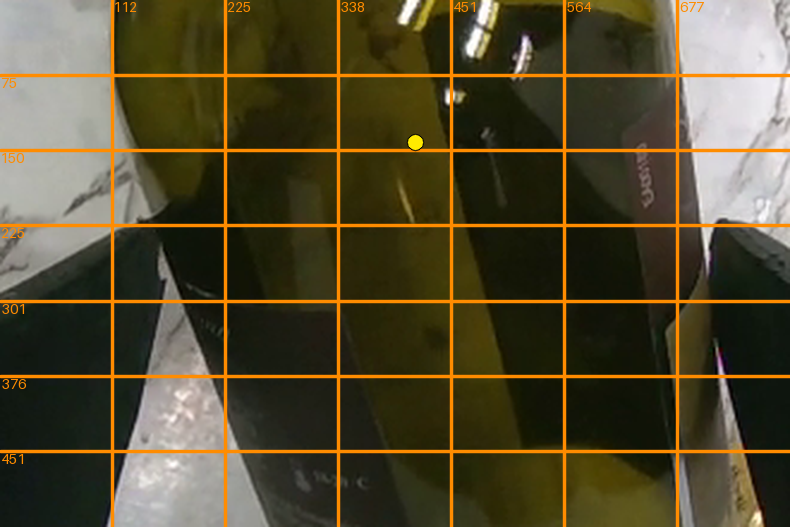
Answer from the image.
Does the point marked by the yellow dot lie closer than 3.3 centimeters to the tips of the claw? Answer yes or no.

no

